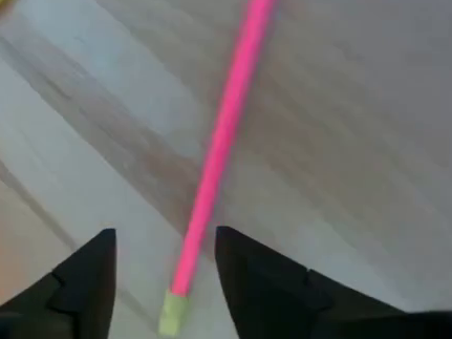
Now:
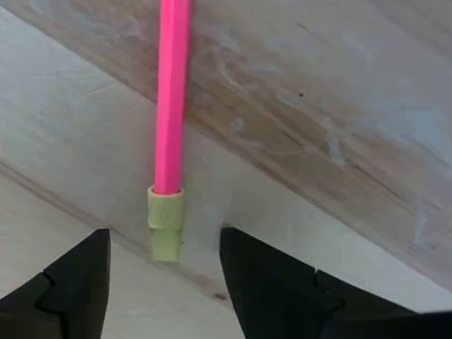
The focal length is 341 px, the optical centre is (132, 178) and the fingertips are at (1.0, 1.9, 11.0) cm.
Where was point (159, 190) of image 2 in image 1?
[175, 291]
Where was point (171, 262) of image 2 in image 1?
[171, 337]
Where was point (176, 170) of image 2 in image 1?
[186, 279]
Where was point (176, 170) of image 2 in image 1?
[186, 279]
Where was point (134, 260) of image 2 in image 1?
[145, 328]
